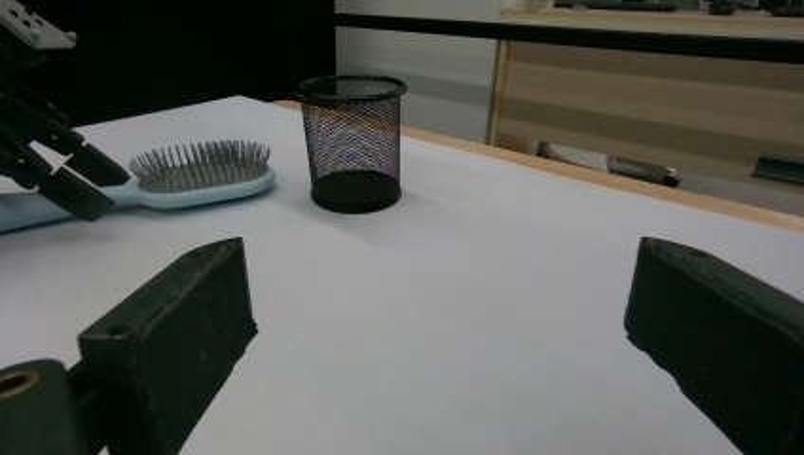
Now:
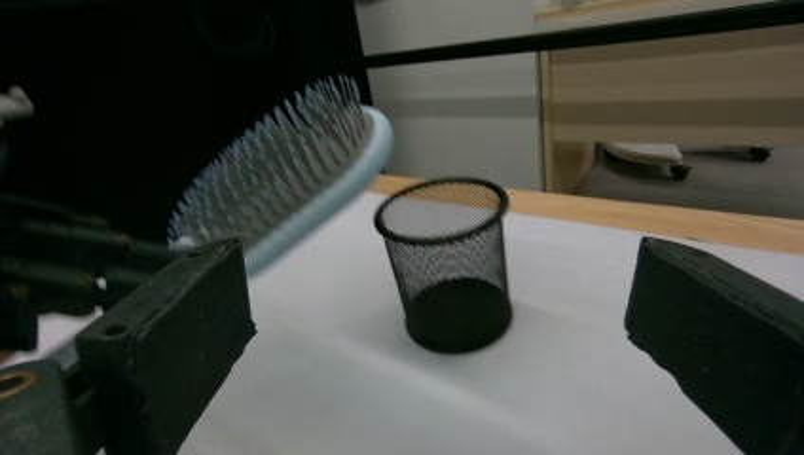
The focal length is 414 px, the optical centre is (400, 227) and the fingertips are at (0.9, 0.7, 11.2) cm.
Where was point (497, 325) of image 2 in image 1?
[385, 198]
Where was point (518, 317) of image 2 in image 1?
[404, 198]
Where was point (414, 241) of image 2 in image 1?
[324, 101]
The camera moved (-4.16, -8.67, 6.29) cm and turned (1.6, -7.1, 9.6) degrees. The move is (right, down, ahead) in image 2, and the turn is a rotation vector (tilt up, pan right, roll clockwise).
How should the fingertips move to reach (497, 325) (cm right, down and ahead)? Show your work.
Same point in image 1: (385, 198)
Lens distortion: small
Corrected for the turn = (385, 198) rotated by (-1.6, 7.1, -9.6) degrees = (432, 208)
Disparity in y = 208 - 325 = -117 px
Pixels from centre = 208 - 227 = -19 px
Depth = (focal length * move down - pixels from centre * move ahead) / disparity = (414 * (-8.67) - (-19) * 6.29) / (-117) = (-3589.38 - (-119.51)) / (-117) = -3469.87 / (-117) = 29.7 cm
Right of the camera = (x - centre x) * depth / focal length = (497 - 400) * 29.7 / 414 = 7.0 cm
Down from the camera = (y - centre y) * depth / focal length = (325 - 227) * 29.7 / 414 = 7.0 cm
Offset = (right, down, depth) - fingertips = (7.0, 7.0, 29.7) - (0.9, 0.7, 11.2) = (6.1, 6.3, 18.5) cm
Between the fingers? no
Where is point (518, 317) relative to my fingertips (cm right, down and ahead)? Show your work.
Same point in image 1: (404, 198)
Lens distortion: small
Corrected for the turn = (404, 198) rotated by (-1.6, 7.1, -9.6) degrees = (451, 205)
Disparity in y = 205 - 317 = -112 px
Pixels from centre = 205 - 227 = -22 px
Depth = (focal length * move down - pixels from centre * move ahead) / disparity = (414 * (-8.67) - (-22) * 6.29) / (-112) = (-3589.38 - (-138.38)) / (-112) = -3451 / (-112) = 30.8 cm
Right of the camera = (x - centre x) * depth / focal length = (518 - 400) * 30.8 / 414 = 8.8 cm
Down from the camera = (y - centre y) * depth / focal length = (317 - 227) * 30.8 / 414 = 6.7 cm
Offset = (right, down, depth) - fingertips = (8.8, 6.7, 30.8) - (0.9, 0.7, 11.2) = (7.9, 6.0, 19.6) cm
Between the fingers? no
